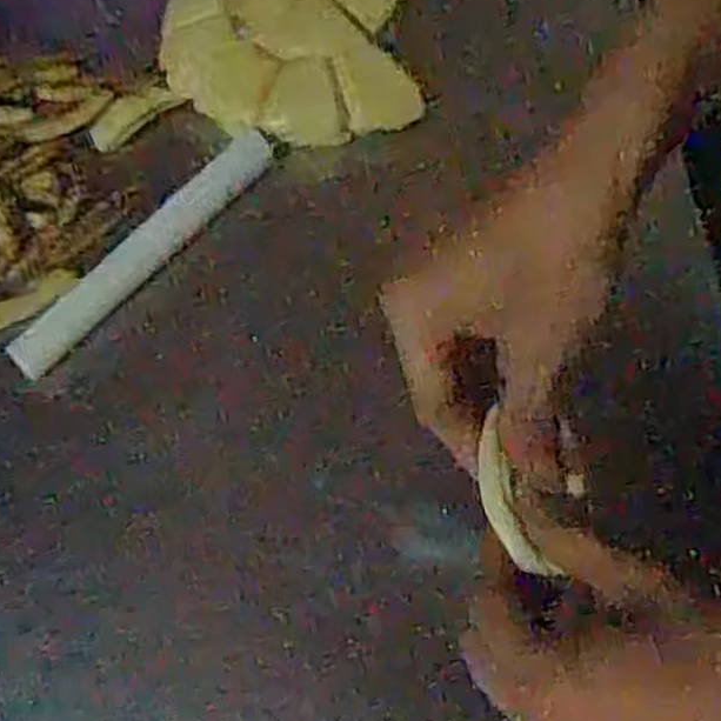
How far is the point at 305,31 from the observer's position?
23.33 inches

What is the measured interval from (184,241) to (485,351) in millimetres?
237

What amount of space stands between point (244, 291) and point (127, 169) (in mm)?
98

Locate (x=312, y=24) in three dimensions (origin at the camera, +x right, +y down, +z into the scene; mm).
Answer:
(-28, -184, 595)

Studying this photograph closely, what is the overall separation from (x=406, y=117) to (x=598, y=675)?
34.2 cm

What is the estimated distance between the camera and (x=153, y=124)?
22.63 inches

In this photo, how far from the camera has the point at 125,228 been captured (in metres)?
0.553

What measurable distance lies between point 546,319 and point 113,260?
276mm

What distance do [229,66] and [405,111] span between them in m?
0.102

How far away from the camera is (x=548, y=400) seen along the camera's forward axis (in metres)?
0.367

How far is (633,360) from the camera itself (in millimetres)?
355

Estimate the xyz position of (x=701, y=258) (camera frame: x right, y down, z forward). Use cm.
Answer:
(11.8, -3.2, 34.4)

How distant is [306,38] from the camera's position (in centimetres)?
58.9

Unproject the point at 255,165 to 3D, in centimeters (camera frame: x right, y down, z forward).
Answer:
(-5.8, -10.3, 56.2)

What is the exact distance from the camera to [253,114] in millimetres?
570

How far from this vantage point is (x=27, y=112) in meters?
0.581

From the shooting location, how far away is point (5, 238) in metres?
0.545

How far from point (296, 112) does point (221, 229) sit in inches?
3.09
